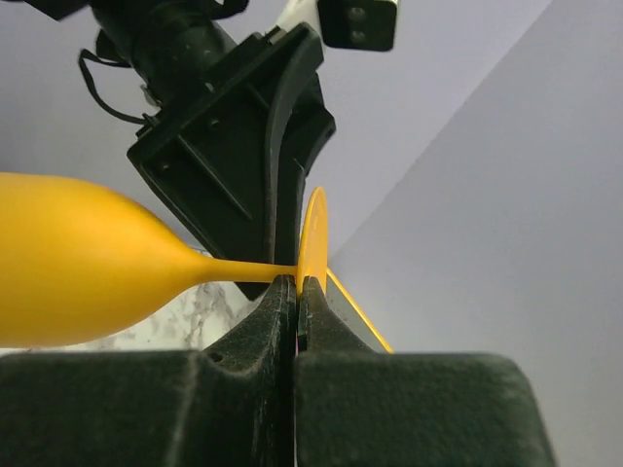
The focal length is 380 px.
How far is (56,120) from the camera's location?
1.869ft

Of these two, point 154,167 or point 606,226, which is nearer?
point 154,167

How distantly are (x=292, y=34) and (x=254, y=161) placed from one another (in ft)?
0.189

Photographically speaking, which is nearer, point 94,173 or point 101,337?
point 101,337

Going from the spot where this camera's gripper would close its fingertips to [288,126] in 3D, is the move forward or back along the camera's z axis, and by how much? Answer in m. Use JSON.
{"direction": "forward", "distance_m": 0.090}

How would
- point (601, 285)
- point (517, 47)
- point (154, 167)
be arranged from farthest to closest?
point (517, 47), point (601, 285), point (154, 167)

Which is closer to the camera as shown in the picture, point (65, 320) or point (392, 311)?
point (65, 320)

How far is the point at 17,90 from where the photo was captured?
1.730ft

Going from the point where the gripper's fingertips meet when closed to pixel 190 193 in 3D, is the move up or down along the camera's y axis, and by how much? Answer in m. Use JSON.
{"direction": "up", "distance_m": 0.039}

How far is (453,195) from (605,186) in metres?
0.260

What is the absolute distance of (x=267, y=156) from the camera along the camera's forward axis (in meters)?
0.171

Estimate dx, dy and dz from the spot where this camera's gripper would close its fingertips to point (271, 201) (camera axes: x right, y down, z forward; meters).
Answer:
(-0.014, -0.035, 0.023)

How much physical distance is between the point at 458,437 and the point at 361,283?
91.3 cm

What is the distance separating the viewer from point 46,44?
0.499 m

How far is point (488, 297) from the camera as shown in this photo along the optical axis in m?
0.670

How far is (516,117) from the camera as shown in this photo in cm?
68.8

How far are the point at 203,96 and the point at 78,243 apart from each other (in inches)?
3.16

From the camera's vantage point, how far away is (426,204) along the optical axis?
818 millimetres

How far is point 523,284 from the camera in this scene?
0.626 meters

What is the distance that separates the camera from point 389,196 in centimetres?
90.9

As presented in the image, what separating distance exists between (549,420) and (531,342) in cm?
11.2

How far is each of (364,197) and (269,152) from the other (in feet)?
2.447

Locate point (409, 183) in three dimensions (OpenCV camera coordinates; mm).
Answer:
(215, -120, 868)

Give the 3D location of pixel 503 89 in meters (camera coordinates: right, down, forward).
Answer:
(0.360, -0.278, 0.718)

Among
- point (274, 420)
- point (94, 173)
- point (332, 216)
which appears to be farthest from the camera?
point (332, 216)

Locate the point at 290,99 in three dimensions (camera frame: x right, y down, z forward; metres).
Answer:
(-0.011, -0.064, 0.178)

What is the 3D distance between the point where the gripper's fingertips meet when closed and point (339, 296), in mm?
418
